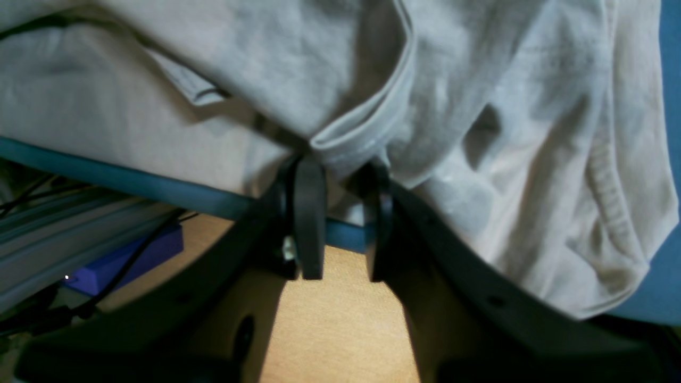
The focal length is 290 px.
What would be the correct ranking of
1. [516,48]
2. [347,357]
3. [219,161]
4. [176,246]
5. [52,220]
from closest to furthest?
[516,48], [219,161], [52,220], [176,246], [347,357]

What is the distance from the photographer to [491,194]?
11.2cm

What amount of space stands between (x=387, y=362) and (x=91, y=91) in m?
1.172

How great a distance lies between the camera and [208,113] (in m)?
0.148

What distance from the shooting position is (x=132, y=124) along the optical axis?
0.158m

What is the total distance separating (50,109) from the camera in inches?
6.58

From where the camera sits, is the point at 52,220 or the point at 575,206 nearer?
the point at 575,206

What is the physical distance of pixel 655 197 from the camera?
0.114 metres

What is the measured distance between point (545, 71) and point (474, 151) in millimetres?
38

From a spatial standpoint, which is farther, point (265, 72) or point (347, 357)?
point (347, 357)

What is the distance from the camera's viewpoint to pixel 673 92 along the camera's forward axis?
107 millimetres

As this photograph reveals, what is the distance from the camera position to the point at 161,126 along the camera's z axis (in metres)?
0.154

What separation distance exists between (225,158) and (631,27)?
0.175 metres

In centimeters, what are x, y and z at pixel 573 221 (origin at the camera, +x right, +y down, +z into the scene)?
(9.8, 1.2, 12.2)

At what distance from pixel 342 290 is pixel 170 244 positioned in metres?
0.721

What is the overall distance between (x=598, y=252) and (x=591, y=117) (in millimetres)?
58

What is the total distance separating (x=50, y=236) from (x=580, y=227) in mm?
405

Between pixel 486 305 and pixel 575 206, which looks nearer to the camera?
pixel 486 305

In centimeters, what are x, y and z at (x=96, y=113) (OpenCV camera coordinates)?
(-13.7, -4.4, 16.1)

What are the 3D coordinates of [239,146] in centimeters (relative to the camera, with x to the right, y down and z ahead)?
(-5.0, -2.2, 14.3)

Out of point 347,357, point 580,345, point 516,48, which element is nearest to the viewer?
point 580,345

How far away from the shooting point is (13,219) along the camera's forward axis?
26.9cm

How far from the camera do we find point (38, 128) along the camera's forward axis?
173 millimetres
